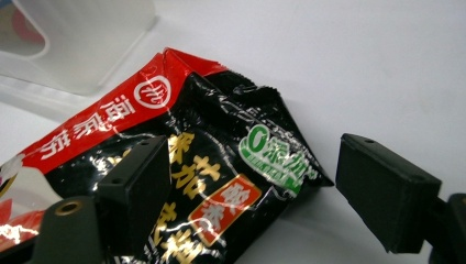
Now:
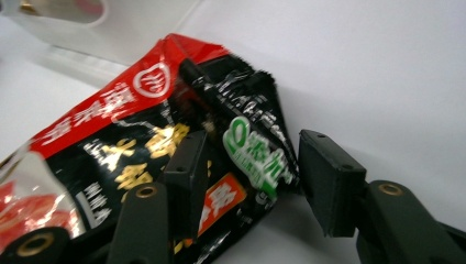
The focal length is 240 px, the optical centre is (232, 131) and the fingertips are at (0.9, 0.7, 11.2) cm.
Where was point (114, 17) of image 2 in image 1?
[57, 49]
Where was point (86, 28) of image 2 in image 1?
[28, 60]
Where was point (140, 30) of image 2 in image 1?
[84, 61]
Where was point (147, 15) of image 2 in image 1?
[92, 48]
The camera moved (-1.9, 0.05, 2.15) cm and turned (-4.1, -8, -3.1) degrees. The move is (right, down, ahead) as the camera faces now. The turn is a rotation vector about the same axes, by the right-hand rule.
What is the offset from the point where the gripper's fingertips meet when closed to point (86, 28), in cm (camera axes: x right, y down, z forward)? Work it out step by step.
In image 1: (28, 60)
Lens distortion: small, but the shift is too small to rely on once the turn is undone
Depth: about 17.6 cm
Right of the camera: about -10.9 cm
Down from the camera: about -7.7 cm
Offset = (right, down, depth) - fingertips = (-10.9, -7.7, 17.6) - (0.9, 0.7, 11.2) = (-11.8, -8.4, 6.4) cm
Between the fingers? no
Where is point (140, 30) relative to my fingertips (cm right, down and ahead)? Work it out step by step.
In image 1: (84, 61)
Lens distortion: small
With the camera's turn undone = (84, 61) rotated by (4.1, 8, 3.1) degrees = (128, 41)
Disparity in x = 128 - 140 = -12 px
Pixels from centre = 128 - 232 = -104 px
Depth = (focal length * move right - pixels from centre * move ahead) / disparity = (240 * (-1.9) - (-104) * 2.15) / (-12) = (-456 - (-223.6)) / (-12) = -232.4 / (-12) = 19.4 cm
Right of the camera = (x - centre x) * depth / focal length = (140 - 232) * 19.4 / 240 = -7.4 cm
Down from the camera = (y - centre y) * depth / focal length = (30 - 131) * 19.4 / 240 = -8.2 cm
Offset = (right, down, depth) - fingertips = (-7.4, -8.2, 19.4) - (0.9, 0.7, 11.2) = (-8.3, -8.9, 8.2) cm
Between the fingers? no
